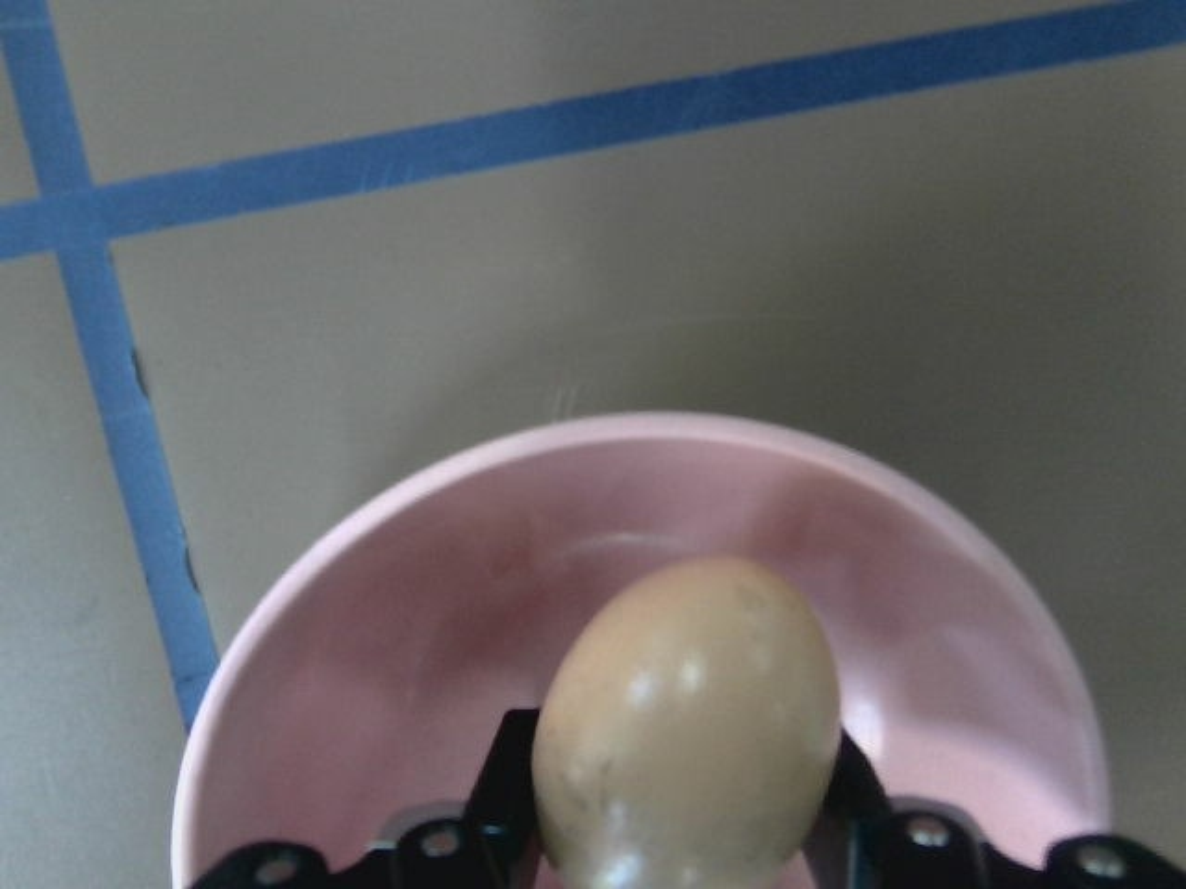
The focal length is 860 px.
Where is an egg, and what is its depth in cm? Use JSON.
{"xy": [690, 730], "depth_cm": 11.2}
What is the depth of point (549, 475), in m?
0.152
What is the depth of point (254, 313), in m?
0.163
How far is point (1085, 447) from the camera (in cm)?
17.4
